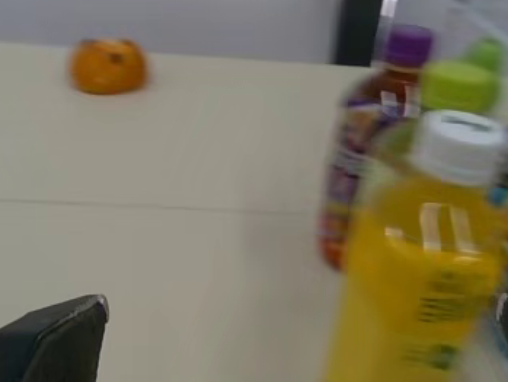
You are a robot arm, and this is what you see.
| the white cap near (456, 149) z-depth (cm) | 19 |
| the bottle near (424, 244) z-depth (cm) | 20 |
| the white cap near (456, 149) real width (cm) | 3 |
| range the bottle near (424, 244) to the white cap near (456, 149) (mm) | 34 |
